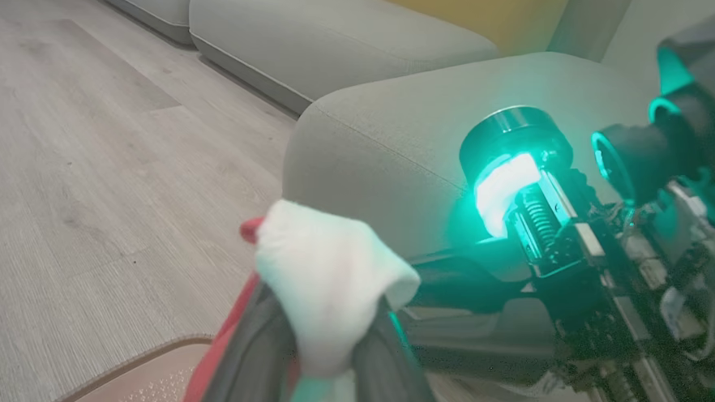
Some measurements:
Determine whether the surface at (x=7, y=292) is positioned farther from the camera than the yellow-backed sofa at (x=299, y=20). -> No.
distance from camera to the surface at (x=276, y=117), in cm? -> 140.8cm.
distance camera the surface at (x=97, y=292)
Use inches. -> 26.8in.
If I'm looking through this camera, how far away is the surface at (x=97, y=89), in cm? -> 133.8cm.
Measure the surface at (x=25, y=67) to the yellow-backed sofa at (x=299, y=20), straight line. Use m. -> 1.088m.
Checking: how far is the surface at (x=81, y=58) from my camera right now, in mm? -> 1528mm.
